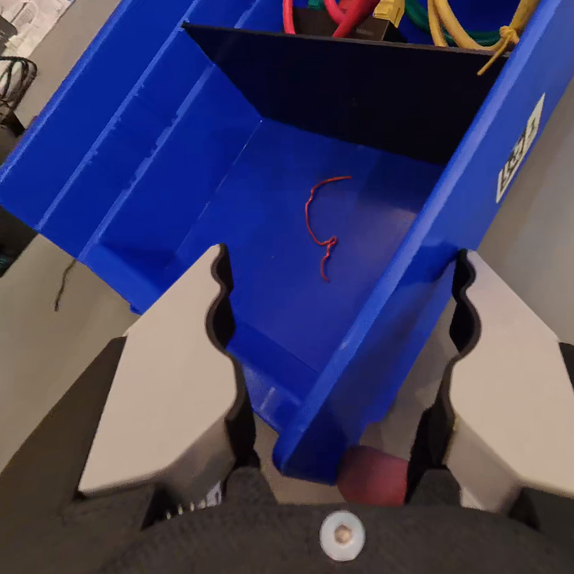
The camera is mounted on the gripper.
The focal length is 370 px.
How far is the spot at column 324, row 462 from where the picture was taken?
About 0.124 m.
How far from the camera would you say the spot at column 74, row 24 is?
0.723 m, roughly.
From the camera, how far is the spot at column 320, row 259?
Looks like 0.210 m.
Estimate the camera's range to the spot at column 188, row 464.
Somewhere near 0.067 m.
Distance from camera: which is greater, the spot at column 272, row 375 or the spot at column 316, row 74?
The more distant is the spot at column 316, row 74.
